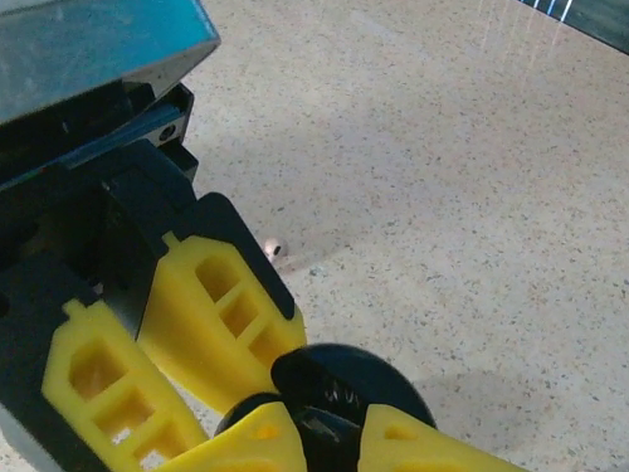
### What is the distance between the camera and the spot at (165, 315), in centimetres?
The camera is 12.2 cm from the spot at (165, 315).

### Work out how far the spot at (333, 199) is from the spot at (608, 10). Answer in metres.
Approximately 0.374 m.

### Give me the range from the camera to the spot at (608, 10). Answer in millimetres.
It's roughly 508 mm from the lens.

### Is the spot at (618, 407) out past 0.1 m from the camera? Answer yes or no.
Yes

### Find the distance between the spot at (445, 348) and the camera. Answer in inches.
Maybe 12.3 in.

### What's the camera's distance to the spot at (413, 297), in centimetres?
I'd estimate 33.6 cm.

